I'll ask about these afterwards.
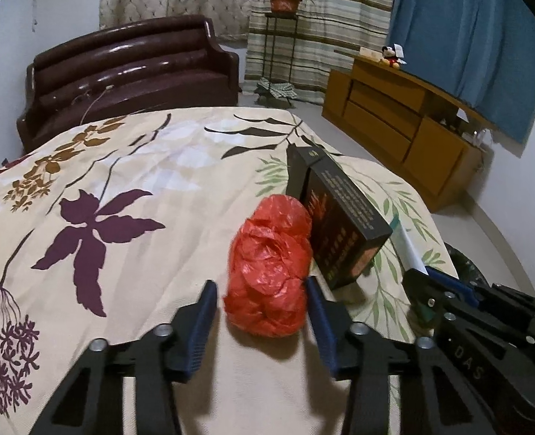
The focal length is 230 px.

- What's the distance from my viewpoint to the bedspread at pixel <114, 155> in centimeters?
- 22.3 cm
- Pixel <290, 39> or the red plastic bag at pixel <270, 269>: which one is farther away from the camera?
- pixel <290, 39>
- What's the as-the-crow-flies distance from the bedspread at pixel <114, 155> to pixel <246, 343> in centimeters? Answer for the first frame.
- 24.7 cm
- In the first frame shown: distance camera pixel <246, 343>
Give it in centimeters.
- 11.2 cm
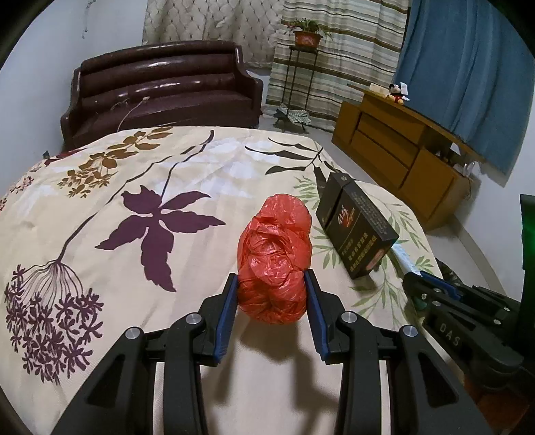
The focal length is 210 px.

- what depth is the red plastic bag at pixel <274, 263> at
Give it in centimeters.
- 10.5 cm
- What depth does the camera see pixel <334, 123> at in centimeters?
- 217.3 cm
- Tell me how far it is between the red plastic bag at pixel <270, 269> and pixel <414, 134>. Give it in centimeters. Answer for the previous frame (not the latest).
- 146.7 cm
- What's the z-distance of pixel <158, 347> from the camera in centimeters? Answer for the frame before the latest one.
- 6.3 cm
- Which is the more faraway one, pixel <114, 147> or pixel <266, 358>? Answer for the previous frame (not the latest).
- pixel <114, 147>
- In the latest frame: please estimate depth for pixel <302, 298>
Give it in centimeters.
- 10.0 cm
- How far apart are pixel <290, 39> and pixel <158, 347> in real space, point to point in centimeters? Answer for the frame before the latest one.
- 237.8 cm
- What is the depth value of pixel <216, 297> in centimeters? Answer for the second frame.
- 9.2 cm
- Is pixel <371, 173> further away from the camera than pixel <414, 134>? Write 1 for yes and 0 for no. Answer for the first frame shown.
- 0
